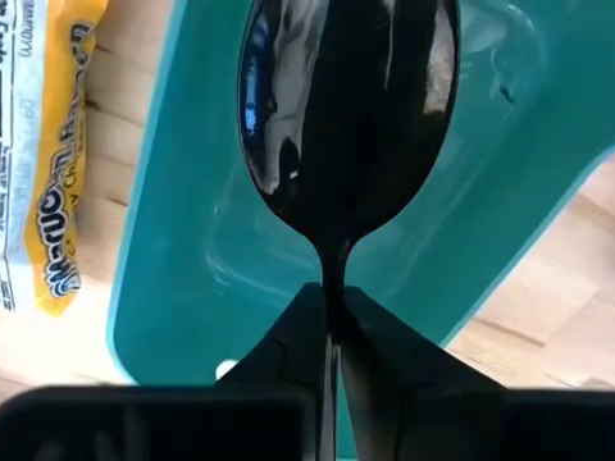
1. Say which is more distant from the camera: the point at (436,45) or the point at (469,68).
The point at (469,68)
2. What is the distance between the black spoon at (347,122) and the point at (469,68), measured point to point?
2.5in
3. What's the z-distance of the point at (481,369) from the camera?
7.7in
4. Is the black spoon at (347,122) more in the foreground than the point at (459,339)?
Yes
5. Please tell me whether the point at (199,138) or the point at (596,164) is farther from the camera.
The point at (199,138)
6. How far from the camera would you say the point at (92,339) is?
8.1in
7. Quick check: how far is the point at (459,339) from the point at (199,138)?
5.6in
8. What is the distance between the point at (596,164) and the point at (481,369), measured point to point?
4.9in
